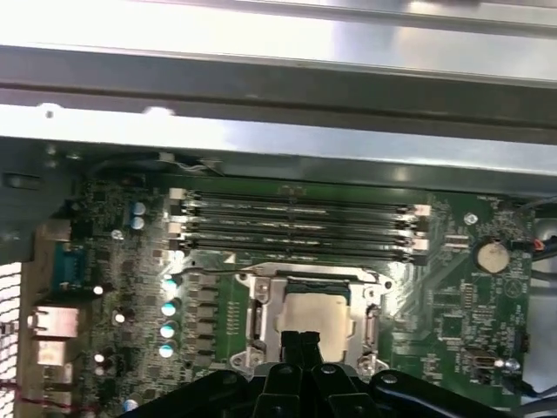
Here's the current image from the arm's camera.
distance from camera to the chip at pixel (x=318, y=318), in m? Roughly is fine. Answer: approximately 0.22 m
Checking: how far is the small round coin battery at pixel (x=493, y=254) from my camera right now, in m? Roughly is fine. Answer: approximately 0.22 m
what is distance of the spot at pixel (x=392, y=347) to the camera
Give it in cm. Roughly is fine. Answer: approximately 22 cm
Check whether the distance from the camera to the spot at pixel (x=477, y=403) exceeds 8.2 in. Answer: no
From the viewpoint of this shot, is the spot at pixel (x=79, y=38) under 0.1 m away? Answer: no
